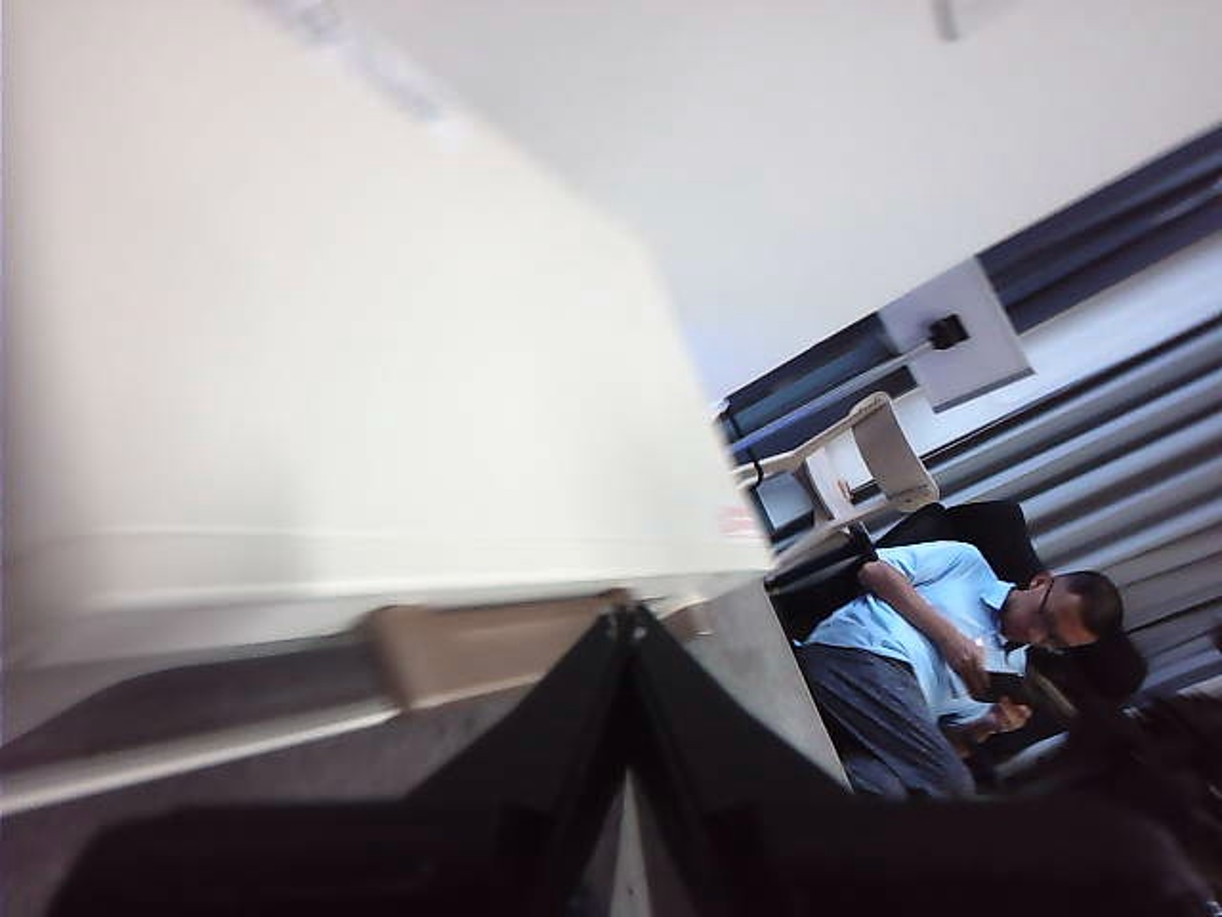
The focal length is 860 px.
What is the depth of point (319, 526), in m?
0.196
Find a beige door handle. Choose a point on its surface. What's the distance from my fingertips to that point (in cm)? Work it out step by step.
Where the fingertips would meet: at (632, 668), depth ≈ 12.3 cm
Beige door handle: at (485, 646), depth ≈ 23.8 cm
Ahead = object depth − fingertip depth = 23.8 − 12.3 = 11.5 cm
Right of the fingertips ≈ -3.9 cm
Down from the fingertips ≈ 2.2 cm
Total distance = √(ahead² + right² + down²) = √(11.5² + (-3.9)² + 2.2²) = 12.3 cm
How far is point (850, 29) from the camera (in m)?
0.861
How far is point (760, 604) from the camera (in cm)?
101.4
